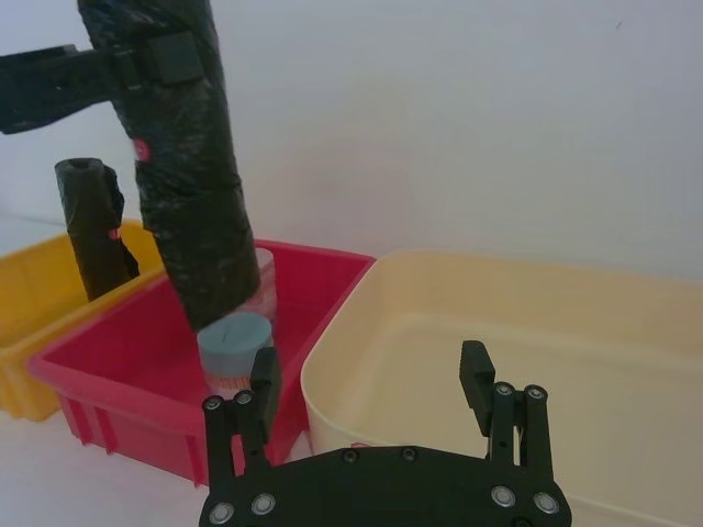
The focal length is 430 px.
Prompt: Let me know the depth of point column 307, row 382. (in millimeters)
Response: roughly 270 millimeters

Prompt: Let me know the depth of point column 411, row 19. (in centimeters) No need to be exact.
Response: roughly 42 centimeters

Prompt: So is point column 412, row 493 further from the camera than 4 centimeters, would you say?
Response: yes

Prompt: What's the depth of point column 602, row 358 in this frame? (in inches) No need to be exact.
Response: roughly 16 inches

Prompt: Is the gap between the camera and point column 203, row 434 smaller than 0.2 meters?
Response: no

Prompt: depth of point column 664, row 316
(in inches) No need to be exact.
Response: roughly 15 inches

